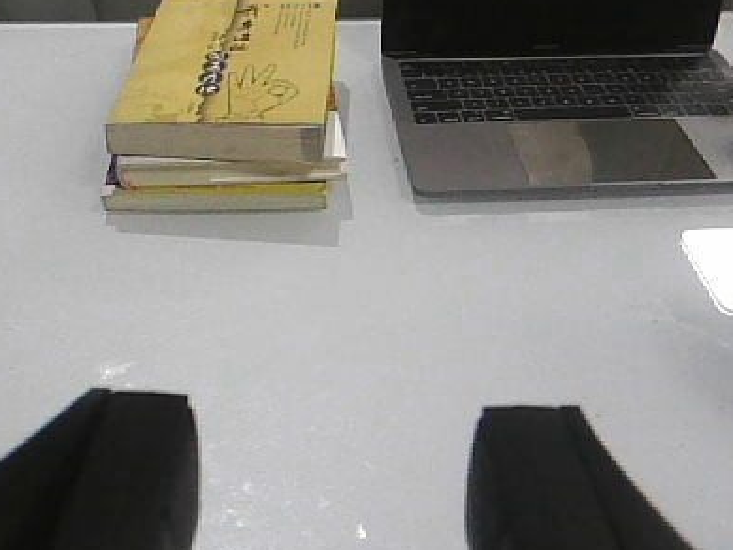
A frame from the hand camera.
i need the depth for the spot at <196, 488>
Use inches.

That's 4.5 in.

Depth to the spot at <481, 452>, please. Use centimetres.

Approximately 10.6 cm.

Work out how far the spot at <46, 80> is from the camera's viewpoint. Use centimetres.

I'd estimate 76.6 cm.

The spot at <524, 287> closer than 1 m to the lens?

Yes.

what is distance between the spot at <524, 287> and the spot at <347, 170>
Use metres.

0.171 m or so.

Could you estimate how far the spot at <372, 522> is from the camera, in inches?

Estimated at 17.7 in.

